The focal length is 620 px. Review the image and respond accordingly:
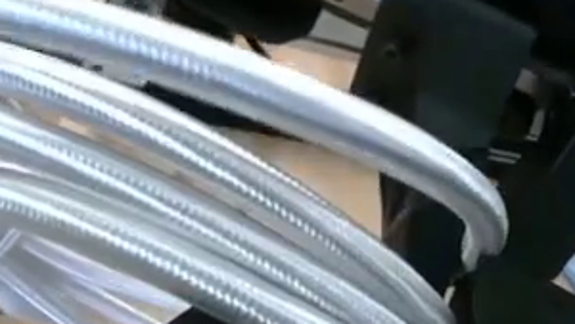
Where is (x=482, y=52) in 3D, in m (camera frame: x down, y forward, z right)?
(-0.022, 0.123, 0.039)

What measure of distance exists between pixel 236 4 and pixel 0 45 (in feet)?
0.292

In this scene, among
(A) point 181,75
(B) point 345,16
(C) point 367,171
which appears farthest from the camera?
(C) point 367,171

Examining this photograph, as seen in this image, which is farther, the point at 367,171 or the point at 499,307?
the point at 367,171

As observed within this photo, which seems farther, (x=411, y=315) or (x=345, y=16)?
(x=345, y=16)

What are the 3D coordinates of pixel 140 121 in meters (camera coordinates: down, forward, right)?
(-0.006, 0.087, -0.020)

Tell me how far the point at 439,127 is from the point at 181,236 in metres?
0.063

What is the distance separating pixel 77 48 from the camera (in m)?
0.082

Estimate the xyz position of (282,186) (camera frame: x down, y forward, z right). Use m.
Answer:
(0.004, 0.090, -0.001)

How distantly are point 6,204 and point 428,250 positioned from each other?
0.251ft

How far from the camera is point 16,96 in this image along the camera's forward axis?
89 mm

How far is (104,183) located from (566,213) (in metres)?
0.091

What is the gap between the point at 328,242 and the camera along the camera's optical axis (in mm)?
92

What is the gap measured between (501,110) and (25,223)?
0.090 meters

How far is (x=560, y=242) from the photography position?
126 mm

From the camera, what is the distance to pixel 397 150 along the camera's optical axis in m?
0.084

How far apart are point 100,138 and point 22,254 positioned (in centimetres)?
4.7

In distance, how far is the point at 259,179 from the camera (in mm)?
89

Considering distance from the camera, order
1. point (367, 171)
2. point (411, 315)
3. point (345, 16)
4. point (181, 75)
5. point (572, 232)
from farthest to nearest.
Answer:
point (367, 171)
point (345, 16)
point (572, 232)
point (411, 315)
point (181, 75)

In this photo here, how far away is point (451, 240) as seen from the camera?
0.401ft

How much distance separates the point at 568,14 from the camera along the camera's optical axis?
0.426ft

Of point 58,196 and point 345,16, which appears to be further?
point 345,16

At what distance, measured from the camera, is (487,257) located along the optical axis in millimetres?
100
